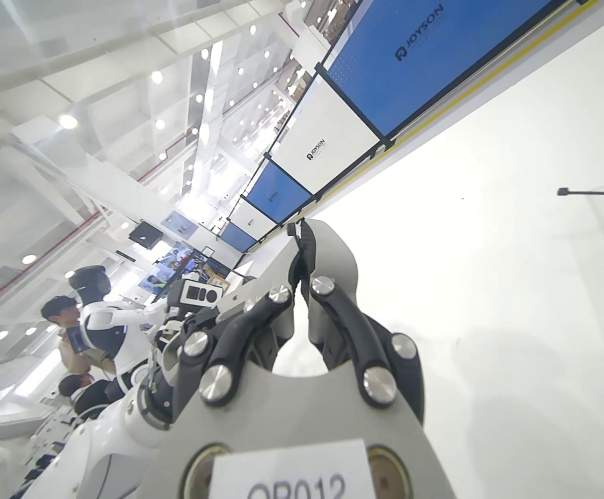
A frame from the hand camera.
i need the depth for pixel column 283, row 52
666.5 cm, roughly.
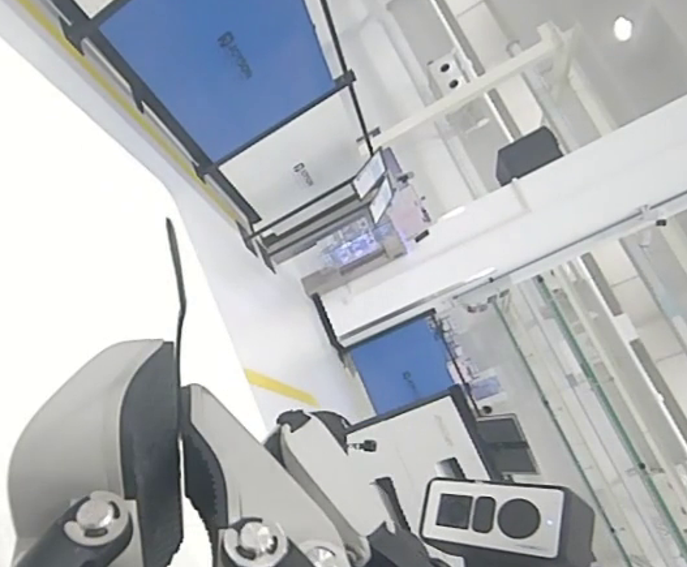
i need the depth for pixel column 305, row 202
425.9 cm, roughly.
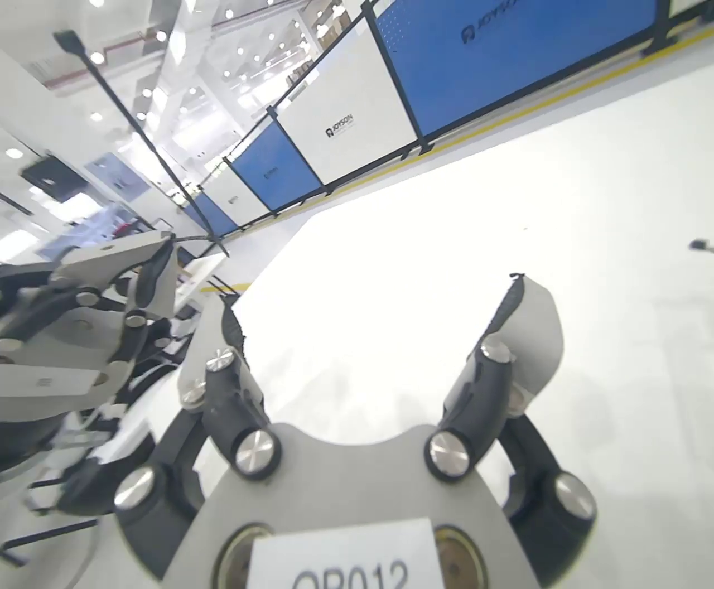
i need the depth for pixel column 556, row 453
13.5 cm, roughly.
